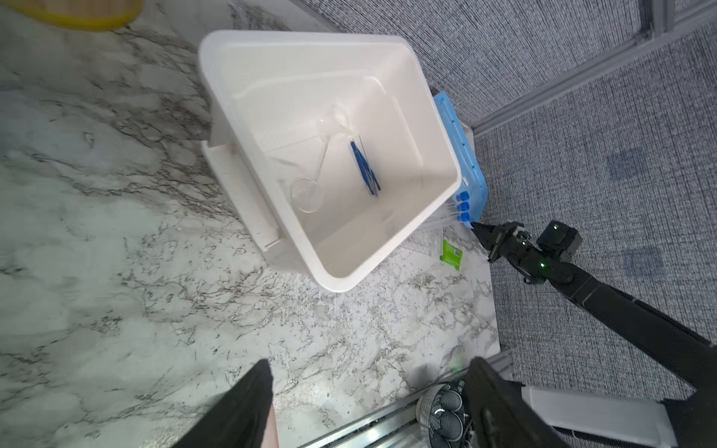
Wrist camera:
**Question:** Is point (496, 15) or is point (238, 224) the farther one from the camera?
**Answer:** point (496, 15)

**Question:** Is point (381, 335) or is point (244, 289) the farther one from the camera?
**Answer:** point (381, 335)

**Question:** Is point (438, 163) or is point (394, 292) the farther one from the camera?
**Answer:** point (394, 292)

**Question:** Work out how far point (88, 70) is from the camera's viewpoint.
**Answer:** approximately 27.6 centimeters

**Question:** What's the length of the vector from point (394, 292) to point (496, 15)?
**Answer:** approximately 63.1 centimeters

**Question:** Distance of point (88, 70) relative to point (238, 224)?
**Answer:** approximately 21.5 centimeters

**Question:** Straight-line distance, point (438, 163) to point (381, 335)?
**Answer:** approximately 31.5 centimeters

